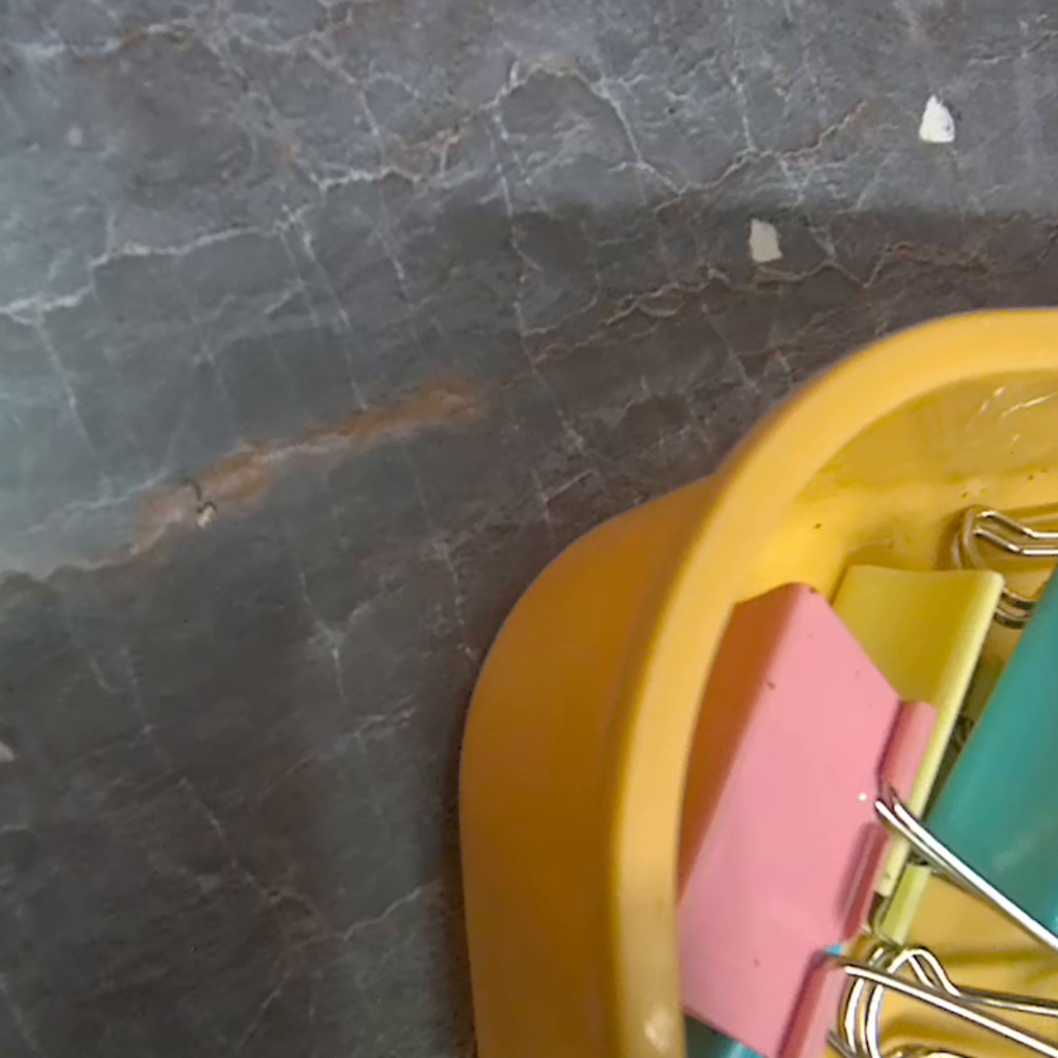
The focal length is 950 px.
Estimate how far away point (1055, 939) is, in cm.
14.0
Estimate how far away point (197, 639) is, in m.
0.132
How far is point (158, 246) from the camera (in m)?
0.132
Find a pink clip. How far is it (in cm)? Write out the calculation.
Pixel: (808, 732)
Edges: (708, 1025), (847, 630)
Span in the image = √((847 - 708)² + (1025 - 630)²) = 419 px
True span ≈ 5.1 cm
Depth = focal length × true span / span in the image = 950 × 5.1 / 419 = 11.6 cm
